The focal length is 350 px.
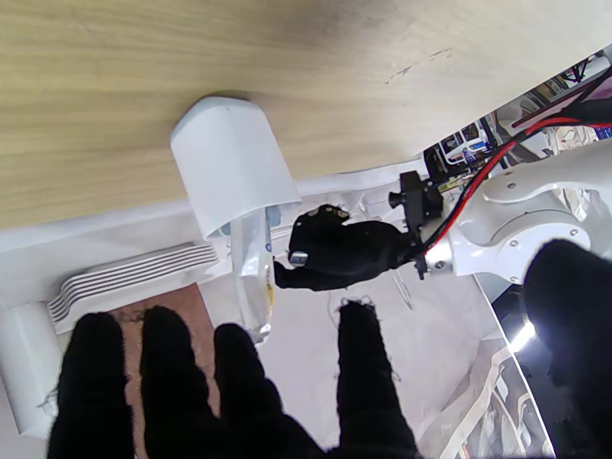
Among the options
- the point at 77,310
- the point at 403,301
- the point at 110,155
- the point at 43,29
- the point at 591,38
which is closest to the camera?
the point at 43,29

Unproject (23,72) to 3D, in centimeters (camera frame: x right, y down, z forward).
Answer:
(-17.1, -9.5, 20.5)

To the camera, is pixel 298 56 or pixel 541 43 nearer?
pixel 298 56

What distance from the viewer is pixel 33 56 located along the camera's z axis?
0.197m

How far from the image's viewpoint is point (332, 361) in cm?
70.5

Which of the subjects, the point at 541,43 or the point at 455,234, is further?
the point at 541,43

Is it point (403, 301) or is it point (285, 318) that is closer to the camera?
point (285, 318)

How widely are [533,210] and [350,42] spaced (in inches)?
8.80

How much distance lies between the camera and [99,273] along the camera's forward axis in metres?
0.483

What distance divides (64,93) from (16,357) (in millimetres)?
363

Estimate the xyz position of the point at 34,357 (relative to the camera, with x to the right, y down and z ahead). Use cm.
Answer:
(-33.9, 16.0, 42.0)

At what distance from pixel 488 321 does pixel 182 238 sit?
933 mm

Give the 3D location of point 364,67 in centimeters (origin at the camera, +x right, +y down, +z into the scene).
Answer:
(6.3, -17.7, 38.5)

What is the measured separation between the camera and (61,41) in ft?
0.638

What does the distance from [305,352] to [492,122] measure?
1.042 meters

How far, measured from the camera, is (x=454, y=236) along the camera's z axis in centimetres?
34.0

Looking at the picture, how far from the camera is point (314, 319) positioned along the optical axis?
71.6 cm

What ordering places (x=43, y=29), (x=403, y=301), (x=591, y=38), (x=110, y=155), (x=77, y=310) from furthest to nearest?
1. (x=403, y=301)
2. (x=591, y=38)
3. (x=77, y=310)
4. (x=110, y=155)
5. (x=43, y=29)

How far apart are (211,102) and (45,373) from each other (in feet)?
1.297

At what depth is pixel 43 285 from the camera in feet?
1.493

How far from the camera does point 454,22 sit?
364mm

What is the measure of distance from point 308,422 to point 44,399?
41.9cm

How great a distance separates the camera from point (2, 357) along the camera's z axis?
0.409m
